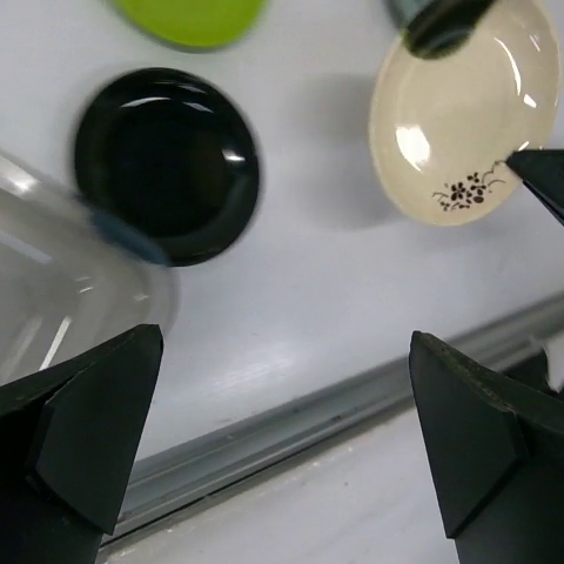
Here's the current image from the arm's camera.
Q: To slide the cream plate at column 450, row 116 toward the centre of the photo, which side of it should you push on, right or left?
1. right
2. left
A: 1.
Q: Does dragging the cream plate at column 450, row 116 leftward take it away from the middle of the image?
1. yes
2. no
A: 2.
